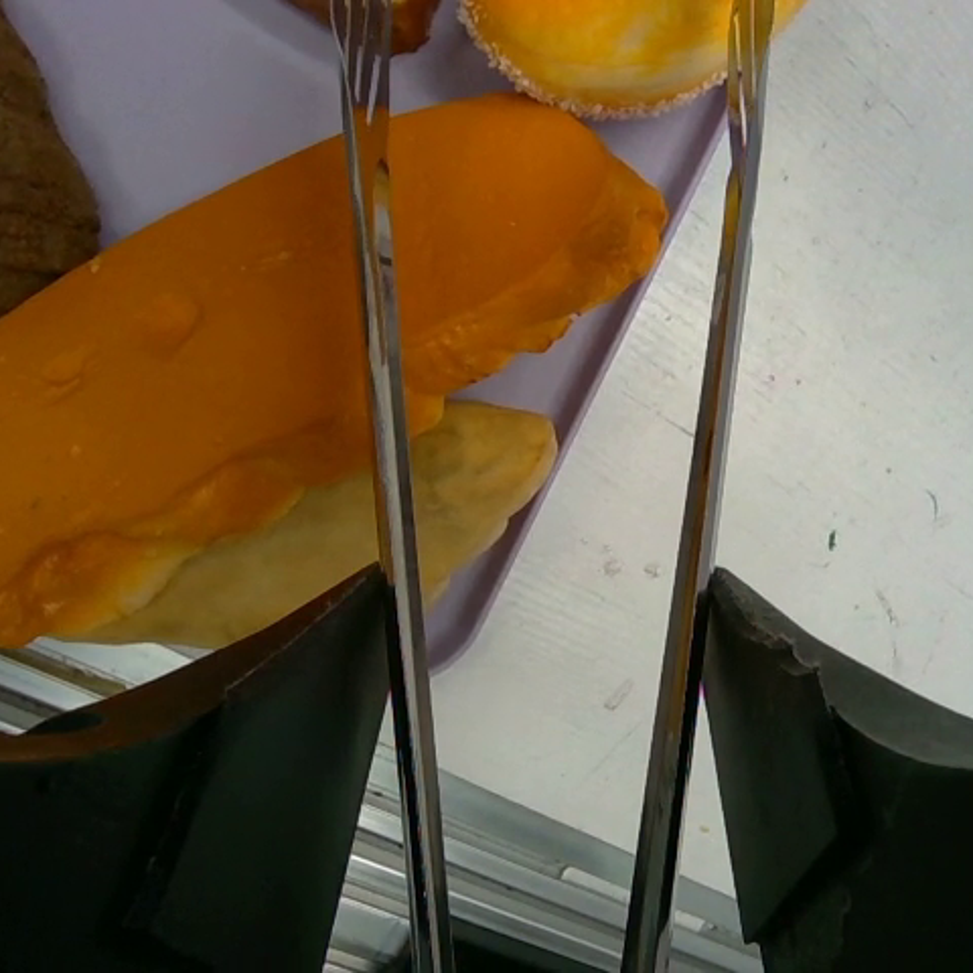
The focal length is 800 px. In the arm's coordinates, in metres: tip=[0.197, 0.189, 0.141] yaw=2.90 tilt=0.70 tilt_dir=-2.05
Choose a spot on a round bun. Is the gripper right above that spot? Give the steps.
Round bun: pixel (601, 59)
Spot straight below the gripper: (504, 501)
Error right in the image ~ 0.025 m
Error up in the image ~ 0.112 m
Image right, in the arm's axes = (cos(yaw), sin(yaw)) = (cos(2.90), sin(2.90)) = (-0.971, 0.239)
Image up, in the arm's axes = (-sin(yaw), cos(yaw)) = (-0.239, -0.971)
Move = error right * image right + error up * image up = 0.025 * (-0.971, 0.239) + 0.112 * (-0.239, -0.971) = (-0.051, -0.103) m
New position = tip + move = (0.197, 0.189) + (-0.051, -0.103) = (0.146, 0.086) m
Distance to move = sqrt((-0.051)**2 + (-0.103)**2) = 0.115 m
Lined up (within 0.02 m)? 0.115 >= 0.02, so no
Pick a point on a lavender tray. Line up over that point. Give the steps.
Lavender tray: pixel (181, 96)
Spot straight below the gripper: (504, 501)
Error right in the image ~ -0.087 m
Error up in the image ~ 0.111 m
Image right, in the arm's axes = (cos(yaw), sin(yaw)) = (cos(2.90), sin(2.90)) = (-0.971, 0.239)
Image up, in the arm's axes = (-sin(yaw), cos(yaw)) = (-0.239, -0.971)
Move = error right * image right + error up * image up = -0.087 * (-0.971, 0.239) + 0.111 * (-0.239, -0.971) = (0.058, -0.129) m
New position = tip + move = (0.197, 0.189) + (0.058, -0.129) = (0.255, 0.060) m
Distance to move = sqrt(0.058**2 + (-0.129)**2) = 0.141 m
Lined up before moving (within 0.02 m)? 0.141 >= 0.02, so no
